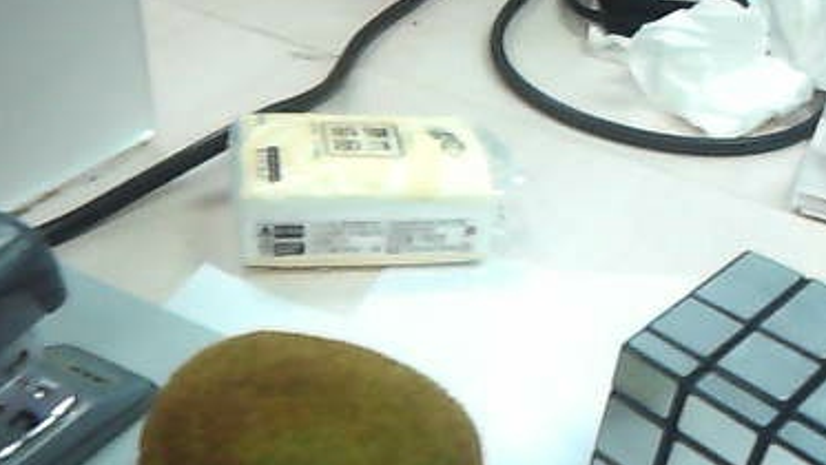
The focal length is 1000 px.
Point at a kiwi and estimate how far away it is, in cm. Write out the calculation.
Location: (284, 441)
Edge pixels: (141, 464), (468, 419)
Apparent span = sqrt((468 - 141)^2 + (464 - 419)^2) = 330 px
True span: about 6.4 cm
Depth = focal length * true span / apparent span = 1000 * 6.4 / 330 = 19.4 cm
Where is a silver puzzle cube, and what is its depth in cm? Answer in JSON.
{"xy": [776, 404], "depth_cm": 20.1}
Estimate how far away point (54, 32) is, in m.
0.30
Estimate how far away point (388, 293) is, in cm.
30.8
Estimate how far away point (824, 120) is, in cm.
42.8
